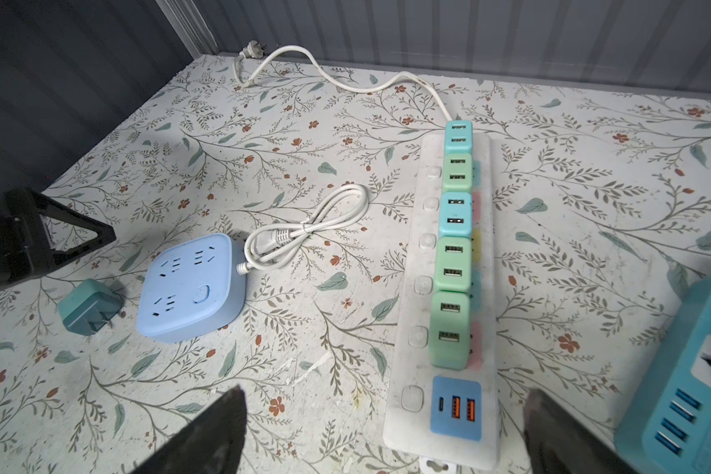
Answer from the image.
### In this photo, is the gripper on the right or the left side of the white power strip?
left

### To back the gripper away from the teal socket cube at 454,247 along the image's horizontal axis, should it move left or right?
left

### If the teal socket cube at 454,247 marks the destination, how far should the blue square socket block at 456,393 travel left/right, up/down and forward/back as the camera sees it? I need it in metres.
0.000m left, 0.098m up and 0.008m forward

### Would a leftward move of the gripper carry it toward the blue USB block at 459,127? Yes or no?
no

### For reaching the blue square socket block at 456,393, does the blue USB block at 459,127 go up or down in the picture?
down

